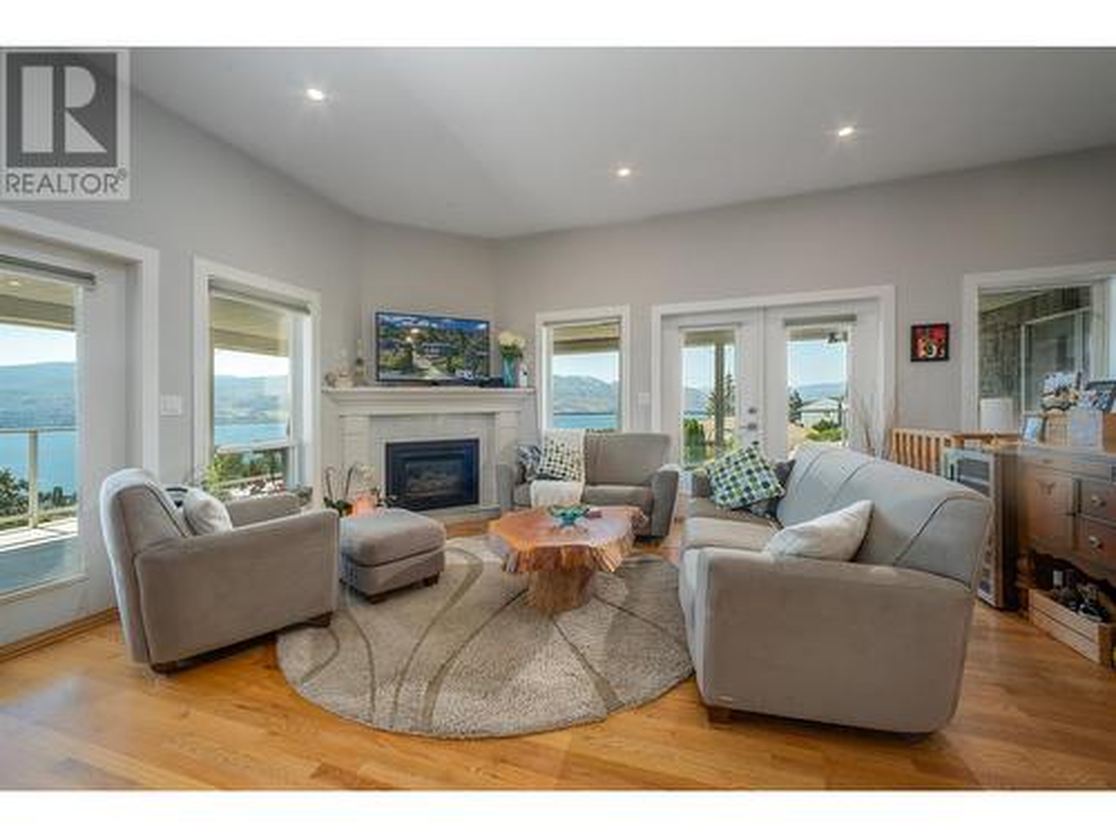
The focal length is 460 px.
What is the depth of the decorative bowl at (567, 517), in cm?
266.6
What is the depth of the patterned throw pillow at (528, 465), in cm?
412.9
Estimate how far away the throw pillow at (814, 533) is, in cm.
158.0
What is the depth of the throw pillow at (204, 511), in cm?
196.8
